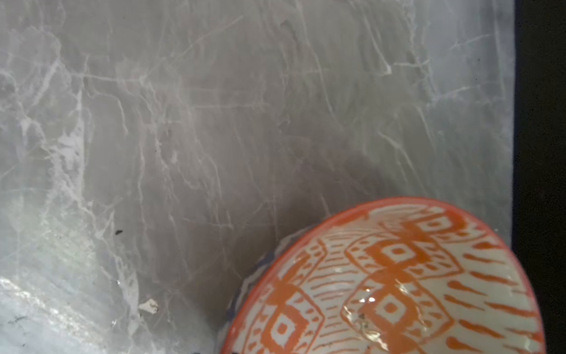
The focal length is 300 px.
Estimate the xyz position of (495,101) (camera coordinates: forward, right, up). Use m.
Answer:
(0.192, 0.107, 0.036)

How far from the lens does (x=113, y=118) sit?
0.378ft

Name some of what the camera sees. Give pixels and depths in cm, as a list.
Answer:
- red-orange patterned bowl (391, 337): 14.2 cm

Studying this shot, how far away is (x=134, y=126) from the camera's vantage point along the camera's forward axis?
11.9cm

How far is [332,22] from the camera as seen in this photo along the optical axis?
0.155 metres

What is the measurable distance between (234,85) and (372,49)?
0.232 ft

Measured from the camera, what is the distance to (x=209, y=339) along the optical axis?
0.423ft

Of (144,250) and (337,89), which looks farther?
(337,89)

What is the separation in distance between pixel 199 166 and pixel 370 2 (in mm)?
111

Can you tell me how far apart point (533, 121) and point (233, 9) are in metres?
0.133

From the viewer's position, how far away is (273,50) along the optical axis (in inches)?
5.65

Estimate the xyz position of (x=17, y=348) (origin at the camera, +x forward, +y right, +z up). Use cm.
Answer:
(9.8, -10.5, -6.4)

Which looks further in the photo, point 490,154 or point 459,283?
point 490,154

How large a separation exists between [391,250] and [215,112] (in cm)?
8.9

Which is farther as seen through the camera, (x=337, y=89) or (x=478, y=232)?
(x=337, y=89)

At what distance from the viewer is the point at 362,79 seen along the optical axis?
0.529ft

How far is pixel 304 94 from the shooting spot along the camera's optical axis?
14.9cm

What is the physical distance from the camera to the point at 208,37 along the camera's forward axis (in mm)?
132
